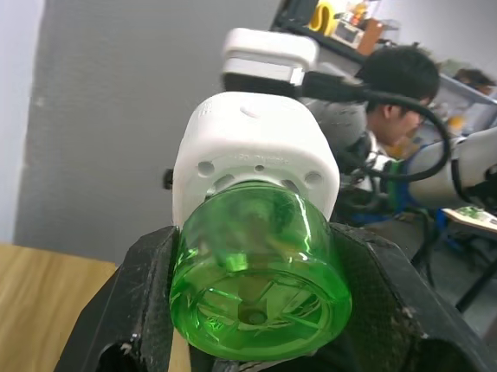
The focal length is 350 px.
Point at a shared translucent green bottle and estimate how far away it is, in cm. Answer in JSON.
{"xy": [259, 293], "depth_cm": 8.0}
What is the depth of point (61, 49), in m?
0.548
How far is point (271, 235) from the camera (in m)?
0.080
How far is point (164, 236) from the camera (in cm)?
9.1
